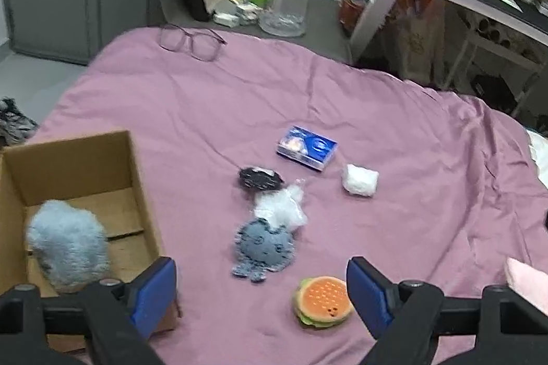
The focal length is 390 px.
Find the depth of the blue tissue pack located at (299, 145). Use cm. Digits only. 54.2
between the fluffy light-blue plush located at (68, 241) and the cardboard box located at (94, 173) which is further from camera cardboard box
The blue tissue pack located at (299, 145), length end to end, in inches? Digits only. 2.9
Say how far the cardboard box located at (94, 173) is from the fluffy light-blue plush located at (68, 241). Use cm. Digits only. 12.2
